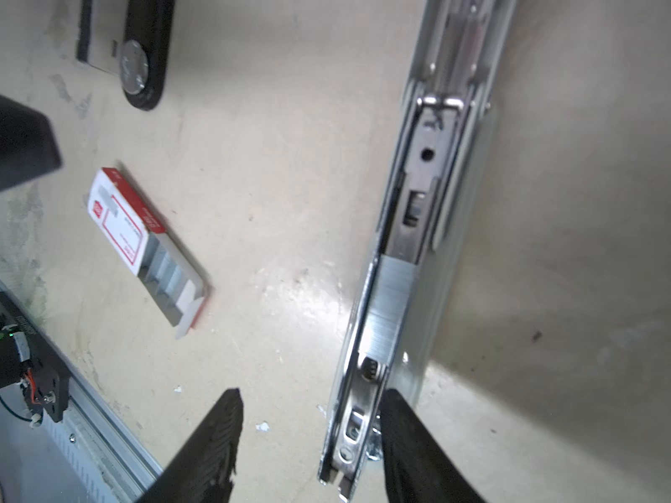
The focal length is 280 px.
Has the tray located at (175, 287) got more than 30 centimetres of space between it and the camera? Yes or no?
no
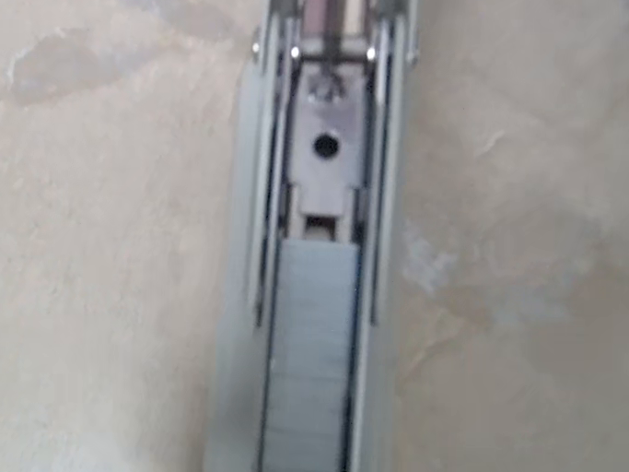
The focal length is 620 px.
Has point (420, 371) got more than 6.9 centimetres of space between it and the camera? Yes or no?
yes
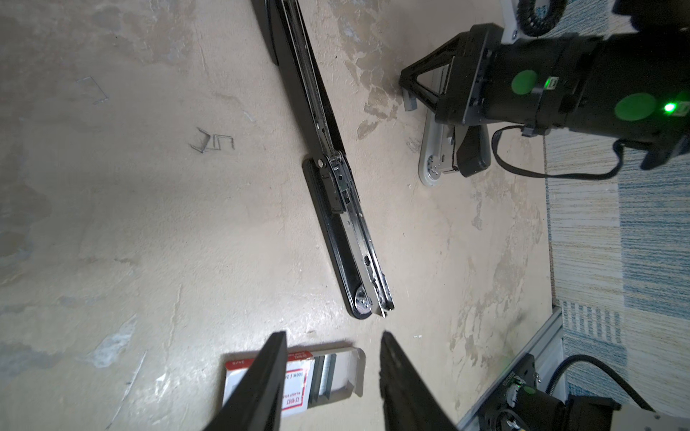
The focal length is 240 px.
Has the stapler located at (338, 194) got more than 13 centimetres of space between it and the camera? Yes or no?
yes
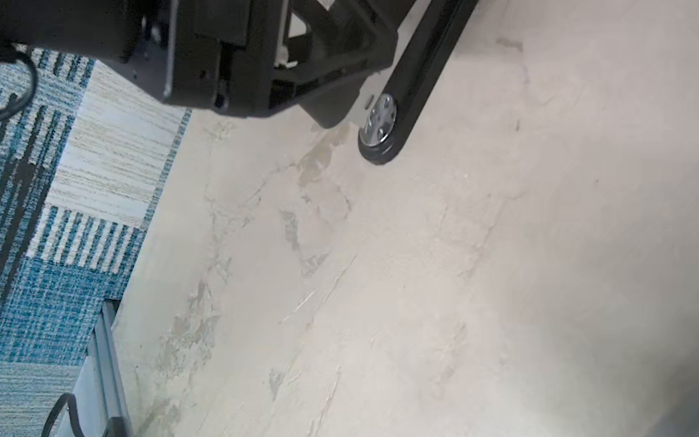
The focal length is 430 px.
Has point (159, 393) got more than 20 centimetres of space between it and the camera? Yes or no?
yes
